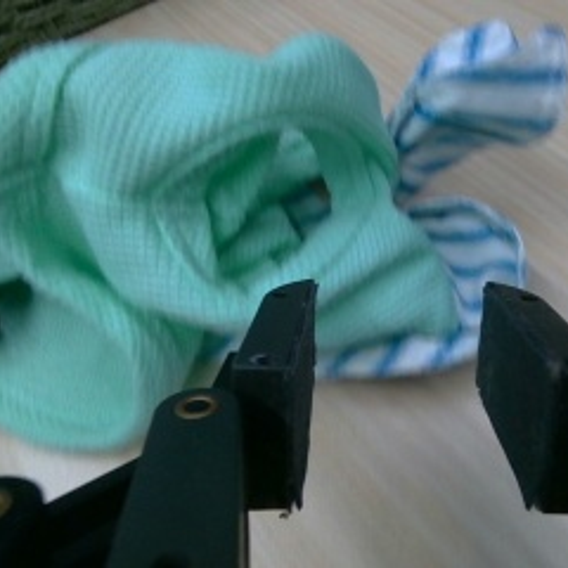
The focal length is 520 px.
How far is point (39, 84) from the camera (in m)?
0.136
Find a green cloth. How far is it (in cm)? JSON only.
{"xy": [147, 140], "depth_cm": 13.4}
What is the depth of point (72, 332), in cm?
17.9
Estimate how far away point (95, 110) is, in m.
0.134
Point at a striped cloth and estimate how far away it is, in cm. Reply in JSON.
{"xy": [486, 91], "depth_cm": 15.2}
